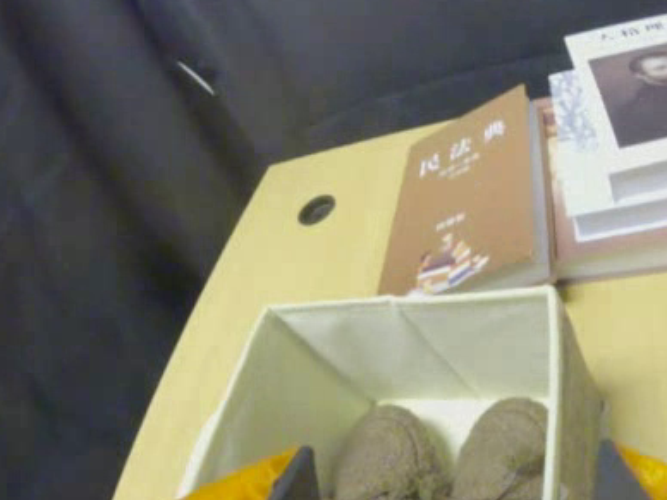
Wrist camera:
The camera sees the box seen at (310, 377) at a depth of 14.8 in.
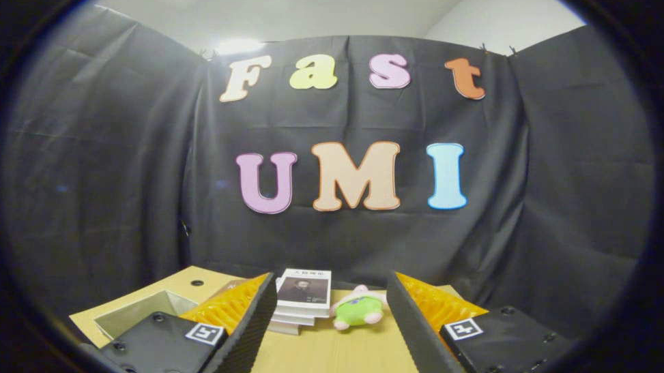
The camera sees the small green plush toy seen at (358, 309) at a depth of 19.6 in.
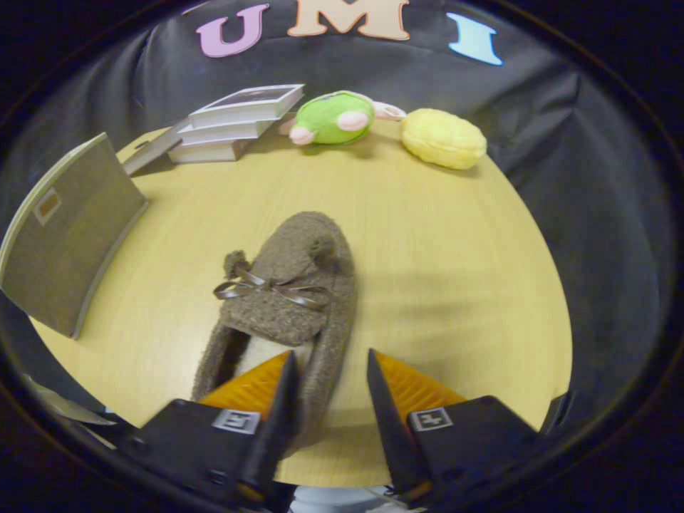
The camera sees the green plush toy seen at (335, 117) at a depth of 12.2 in.
